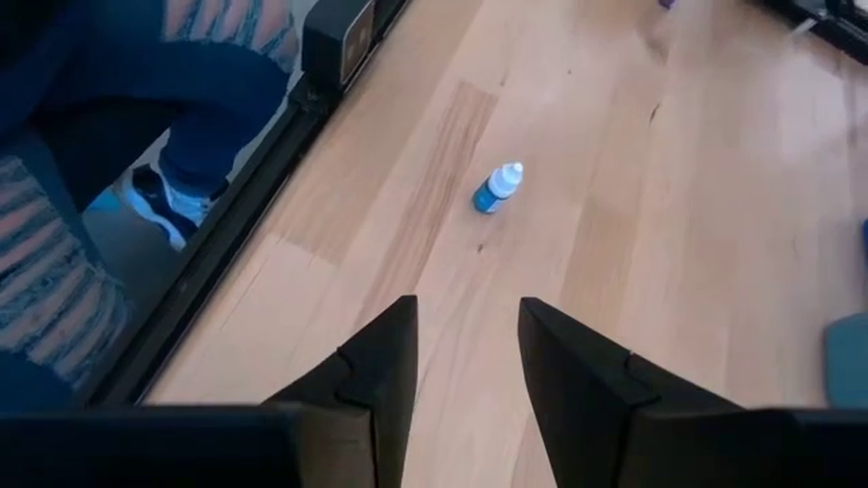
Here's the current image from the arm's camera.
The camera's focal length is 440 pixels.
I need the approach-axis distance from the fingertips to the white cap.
6.8 inches

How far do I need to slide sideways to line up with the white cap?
1.3 inches right

